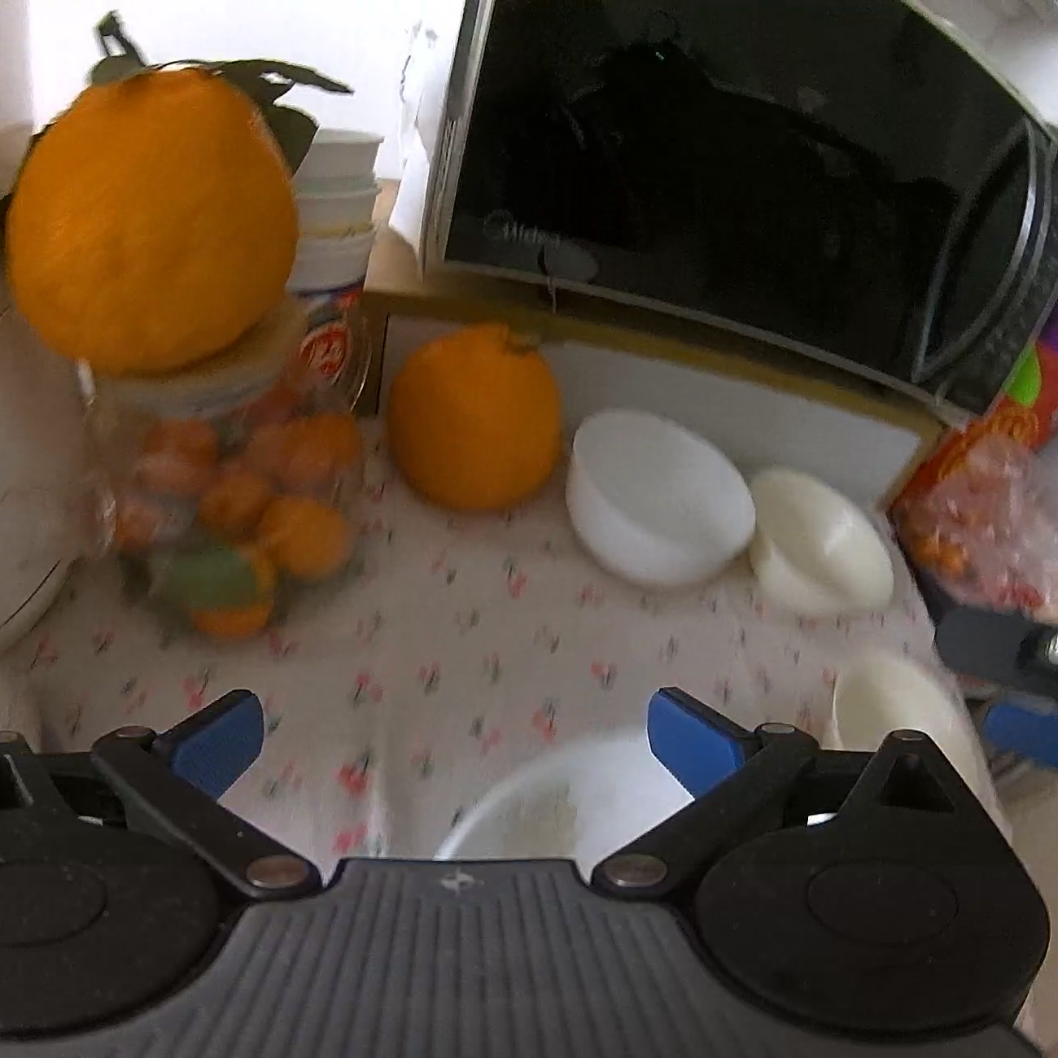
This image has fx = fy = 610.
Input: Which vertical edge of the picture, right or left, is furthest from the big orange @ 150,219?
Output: Right.
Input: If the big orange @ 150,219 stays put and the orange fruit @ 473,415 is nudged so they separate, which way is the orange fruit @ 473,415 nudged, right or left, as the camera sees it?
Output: Right.
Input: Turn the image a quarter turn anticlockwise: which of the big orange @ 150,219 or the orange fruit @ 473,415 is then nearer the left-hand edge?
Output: The big orange.
